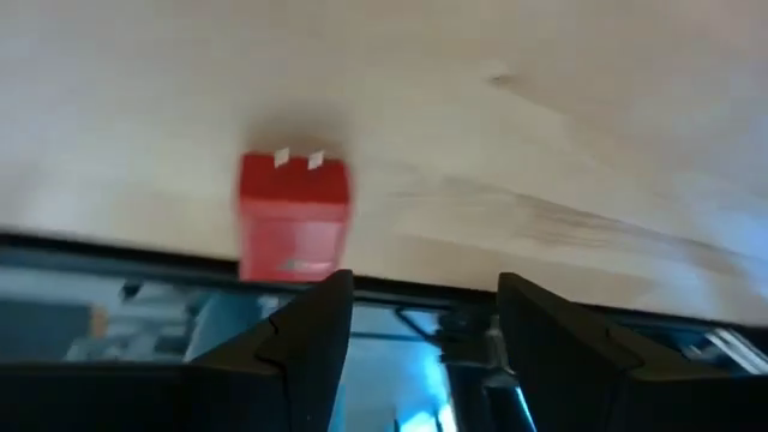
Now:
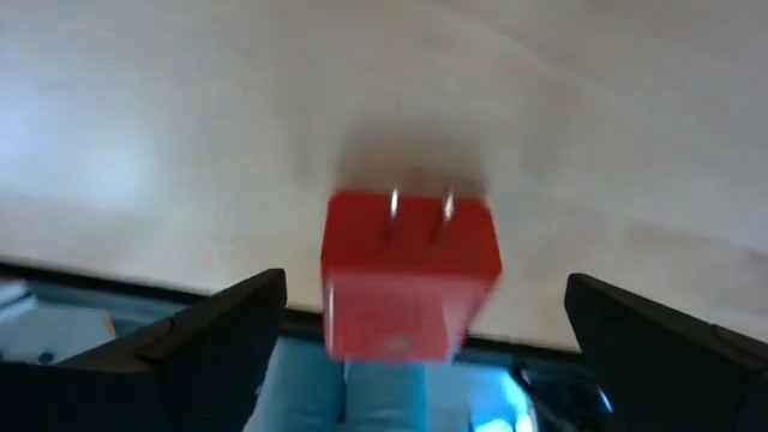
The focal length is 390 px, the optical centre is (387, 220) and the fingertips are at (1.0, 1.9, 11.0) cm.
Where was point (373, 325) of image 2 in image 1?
[274, 247]
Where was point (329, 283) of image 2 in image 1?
[245, 216]
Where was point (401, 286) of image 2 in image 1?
[291, 214]
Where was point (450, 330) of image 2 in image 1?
[329, 252]
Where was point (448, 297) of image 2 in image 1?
[322, 222]
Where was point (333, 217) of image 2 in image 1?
[241, 168]
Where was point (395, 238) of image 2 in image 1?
[286, 181]
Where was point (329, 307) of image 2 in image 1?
[244, 235]
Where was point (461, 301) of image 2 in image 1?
[330, 227]
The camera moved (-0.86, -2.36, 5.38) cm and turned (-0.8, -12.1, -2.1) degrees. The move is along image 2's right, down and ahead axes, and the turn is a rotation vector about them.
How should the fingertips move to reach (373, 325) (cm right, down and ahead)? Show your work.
Same point in image 1: (274, 247)
Lens distortion: small
With the camera's turn undone = (274, 247) rotated by (0.8, 12.1, 2.1) degrees = (359, 238)
Parallax in y = 238 - 325 = -87 px
Pixels from centre = 238 - 220 = 18 px
Depth = (focal length * move down - pixels from centre * move ahead) / parallax = (390 * (-2.36) - 18 * 5.38) / (-87) = (-920.4 - 96.84) / (-87) = -1017.24 / (-87) = 11.7 cm
Right of the camera = (x - centre x) * depth / focal length = (373 - 387) * 11.7 / 390 = -0.4 cm
Down from the camera = (y - centre y) * depth / focal length = (325 - 220) * 11.7 / 390 = 3.1 cm
Offset = (right, down, depth) - fingertips = (-0.4, 3.1, 11.7) - (1.0, 1.9, 11.0) = (-1.4, 1.2, 0.7) cm
Between the fingers? maybe
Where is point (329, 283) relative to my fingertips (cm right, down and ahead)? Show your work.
Same point in image 1: (245, 216)
Lens distortion: small
With the camera's turn undone = (245, 216) rotated by (0.8, 12.1, 2.1) degrees = (333, 207)
Parallax in y = 207 - 283 = -76 px
Pixels from centre = 207 - 220 = -13 px
Depth = (focal length * move down - pixels from centre * move ahead) / parallax = (390 * (-2.36) - (-13) * 5.38) / (-76) = (-920.4 - (-69.94)) / (-76) = -850.46 / (-76) = 11.2 cm
Right of the camera = (x - centre x) * depth / focal length = (329 - 387) * 11.2 / 390 = -1.7 cm
Down from the camera = (y - centre y) * depth / focal length = (283 - 220) * 11.2 / 390 = 1.8 cm
Offset = (right, down, depth) - fingertips = (-1.7, 1.8, 11.2) - (1.0, 1.9, 11.0) = (-2.7, -0.1, 0.2) cm
Between the fingers? maybe
